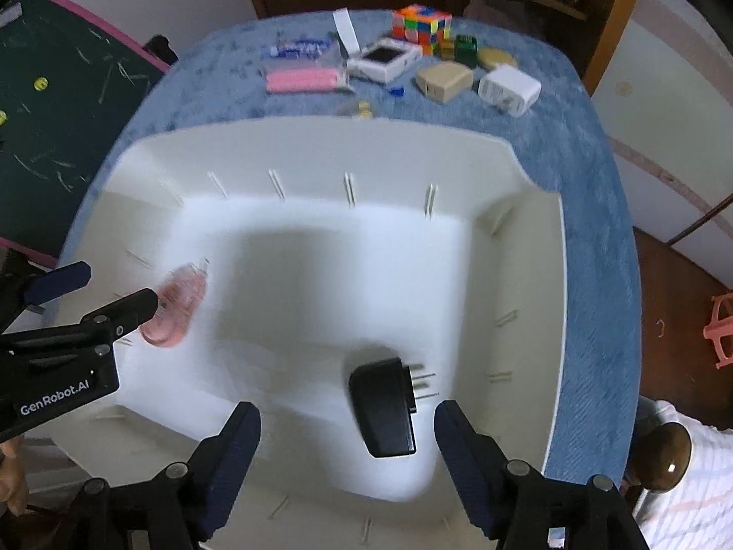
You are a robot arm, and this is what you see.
Q: If you stood behind the camera looking the way it points, which hand would be on the side of the white adapter @ [508, 87]: right or left?
A: right
Q: To nest the white adapter @ [508, 87] onto the black plug adapter @ [387, 405], which horizontal direction must the white adapter @ [508, 87] move as the camera sees it: left or right?
A: left
Q: Should the operator aim the camera further left or right to push the white plastic bin @ [516, 171] out of the frame sooner?
A: left
Q: In a Cartesian frame with y pointing up over the image, would subtracting the y of the beige adapter @ [445, 83] from the y of the black plug adapter @ [387, 405] give a positive or negative number?
A: negative
Q: Which direction, left or right, would a camera pan that heads toward the white plastic bin @ [516, 171]?
A: right
Q: If y counts upward from the bottom of the image, does min(y of the black plug adapter @ [387, 405], y of the white adapter @ [508, 87]) equal the y of the black plug adapter @ [387, 405]?
A: yes
